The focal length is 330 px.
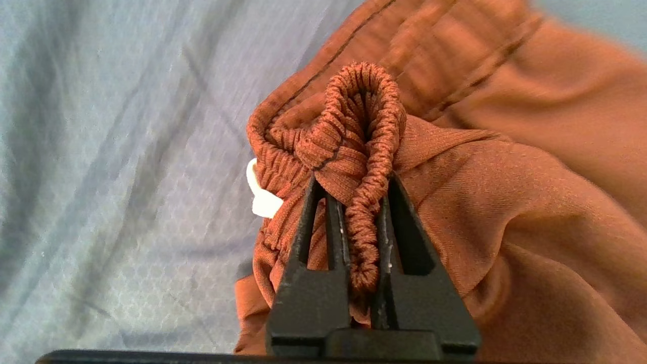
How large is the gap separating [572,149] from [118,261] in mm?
255

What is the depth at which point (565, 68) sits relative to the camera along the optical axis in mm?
163

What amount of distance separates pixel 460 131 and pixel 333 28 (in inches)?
3.38

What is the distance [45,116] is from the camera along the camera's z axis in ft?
0.599

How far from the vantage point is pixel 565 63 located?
0.163m

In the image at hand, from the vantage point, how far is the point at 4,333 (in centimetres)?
18.0

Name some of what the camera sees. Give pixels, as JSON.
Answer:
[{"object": "gathered elastic waistband", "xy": [361, 126]}]

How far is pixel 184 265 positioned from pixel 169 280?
1.3 centimetres

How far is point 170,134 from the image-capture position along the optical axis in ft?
0.586

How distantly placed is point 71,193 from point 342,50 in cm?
17.3

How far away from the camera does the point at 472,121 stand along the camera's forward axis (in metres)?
0.167

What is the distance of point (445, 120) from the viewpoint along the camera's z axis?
0.554ft

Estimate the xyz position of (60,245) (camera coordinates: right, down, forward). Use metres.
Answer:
(-0.150, 0.036, 0.181)

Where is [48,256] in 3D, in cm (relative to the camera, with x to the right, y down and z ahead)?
(-15.6, 4.2, 18.0)

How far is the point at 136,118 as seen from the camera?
0.605ft
